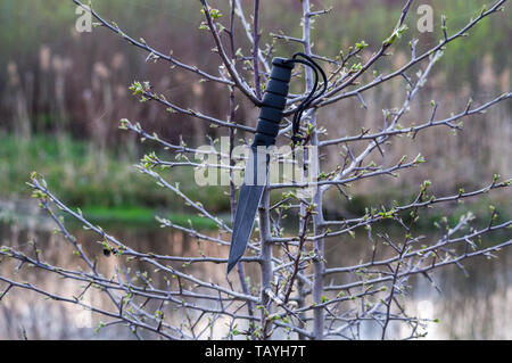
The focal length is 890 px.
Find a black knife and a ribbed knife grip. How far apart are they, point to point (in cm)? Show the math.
Black knife: at (259, 157), depth ≈ 118.1 cm
Ribbed knife grip: at (273, 102), depth ≈ 116.7 cm
Difference across the image ≈ 7.3 cm
Depth difference = 118.1 - 116.7 = 1.4 cm
Total distance = √(difference across the image² + depth difference²) = √(7.3² + 1.4²) = 7.4 cm
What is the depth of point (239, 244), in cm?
116.9
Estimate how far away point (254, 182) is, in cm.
117.2
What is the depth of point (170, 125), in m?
1.495
